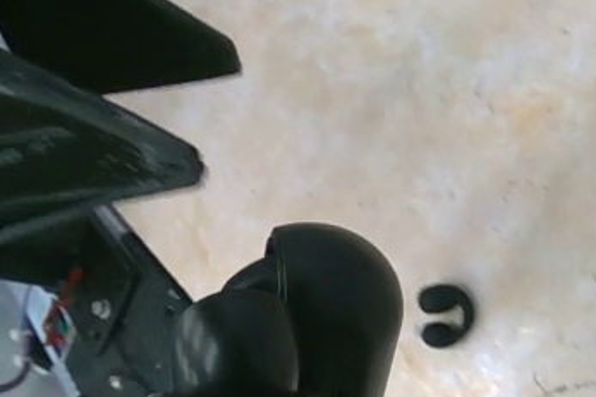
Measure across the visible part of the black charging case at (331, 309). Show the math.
Actual size ~ 3.4 cm
Endpoints: (268, 239), (388, 371)
Size in the image = sqrt((388 - 268)**2 + (371 - 239)**2) = 178 px
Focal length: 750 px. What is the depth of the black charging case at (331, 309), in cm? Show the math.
Depth = focal length * actual size / size in the image = 750 * 3.4 / 178 = 14.3 cm
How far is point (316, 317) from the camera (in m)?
0.132
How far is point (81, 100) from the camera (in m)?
0.189
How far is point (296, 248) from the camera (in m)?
0.134
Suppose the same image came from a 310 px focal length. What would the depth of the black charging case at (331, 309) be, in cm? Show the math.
Depth = focal length * actual size / size in the image = 310 * 3.4 / 178 = 5.9 cm
